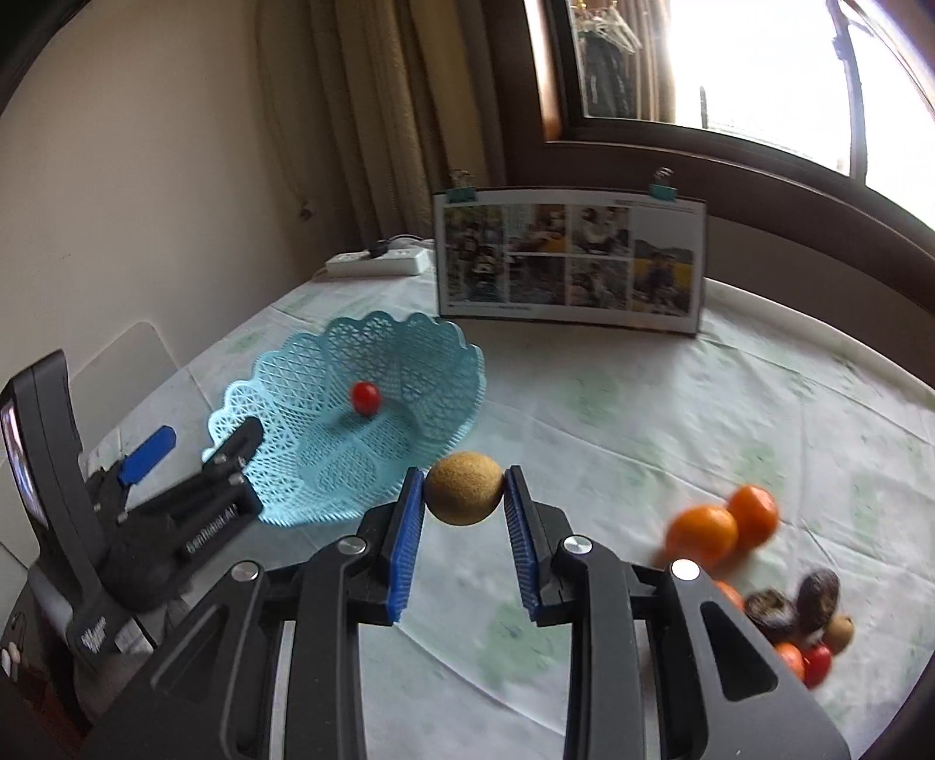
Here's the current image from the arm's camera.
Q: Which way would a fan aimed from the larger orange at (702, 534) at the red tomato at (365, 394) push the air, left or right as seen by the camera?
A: Left
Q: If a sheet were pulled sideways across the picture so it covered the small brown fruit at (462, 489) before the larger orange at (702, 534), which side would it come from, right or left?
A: Left
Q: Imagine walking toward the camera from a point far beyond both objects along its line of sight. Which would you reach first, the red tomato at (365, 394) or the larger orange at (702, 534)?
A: The red tomato
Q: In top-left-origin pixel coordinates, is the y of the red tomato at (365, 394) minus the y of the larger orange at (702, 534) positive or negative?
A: Negative
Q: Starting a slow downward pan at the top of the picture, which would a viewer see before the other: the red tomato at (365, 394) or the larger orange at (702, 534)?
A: The red tomato
